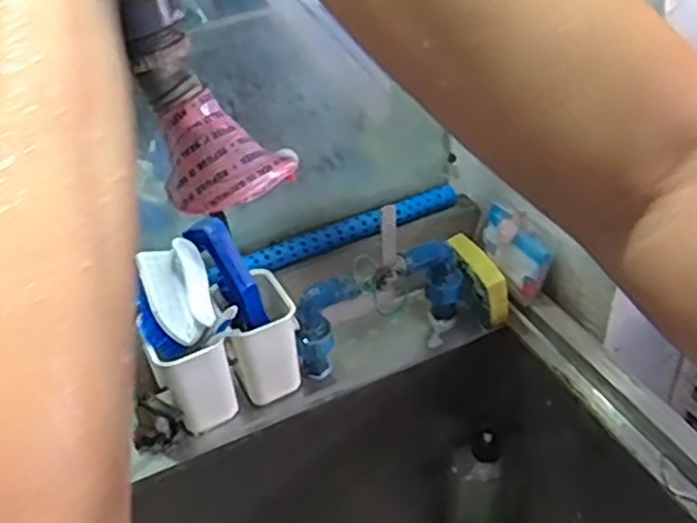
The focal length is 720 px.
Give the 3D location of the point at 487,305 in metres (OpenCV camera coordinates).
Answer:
(0.160, 0.051, 0.822)

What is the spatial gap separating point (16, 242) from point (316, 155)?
620 mm

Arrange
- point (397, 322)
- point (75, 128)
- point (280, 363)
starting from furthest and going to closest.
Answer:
point (397, 322) > point (280, 363) > point (75, 128)

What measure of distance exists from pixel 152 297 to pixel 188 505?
0.459 m

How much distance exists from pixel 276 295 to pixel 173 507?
1.468ft

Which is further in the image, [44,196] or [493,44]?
[493,44]

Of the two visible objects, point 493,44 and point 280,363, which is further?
point 280,363

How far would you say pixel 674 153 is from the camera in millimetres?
236

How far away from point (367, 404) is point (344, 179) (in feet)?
1.283

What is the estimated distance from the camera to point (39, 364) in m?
0.197

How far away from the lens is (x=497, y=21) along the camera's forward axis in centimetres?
23.5

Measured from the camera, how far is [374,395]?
42.37 inches

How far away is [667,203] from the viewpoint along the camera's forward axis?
240mm

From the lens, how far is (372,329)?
2.820ft

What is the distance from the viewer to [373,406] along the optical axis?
1079 mm

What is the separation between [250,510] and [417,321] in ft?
1.367

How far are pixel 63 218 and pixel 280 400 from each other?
1.905ft

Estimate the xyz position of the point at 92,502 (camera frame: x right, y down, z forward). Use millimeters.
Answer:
(-71, 67, 202)

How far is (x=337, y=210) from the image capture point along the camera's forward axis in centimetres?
86.5

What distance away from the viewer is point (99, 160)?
23.7 centimetres

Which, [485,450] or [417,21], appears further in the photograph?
[485,450]

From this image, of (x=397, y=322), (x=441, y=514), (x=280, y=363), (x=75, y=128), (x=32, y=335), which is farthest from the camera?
(x=441, y=514)

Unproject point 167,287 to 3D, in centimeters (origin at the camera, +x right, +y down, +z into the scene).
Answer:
(-17.5, 2.5, 70.2)
